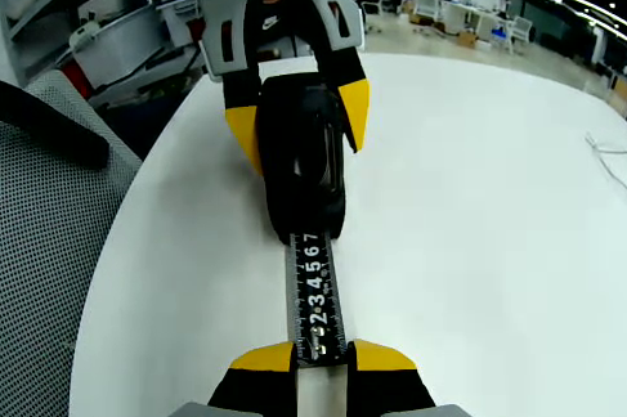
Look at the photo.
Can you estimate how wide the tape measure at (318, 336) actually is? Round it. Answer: 2 centimeters
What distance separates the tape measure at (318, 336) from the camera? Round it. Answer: 12 centimeters
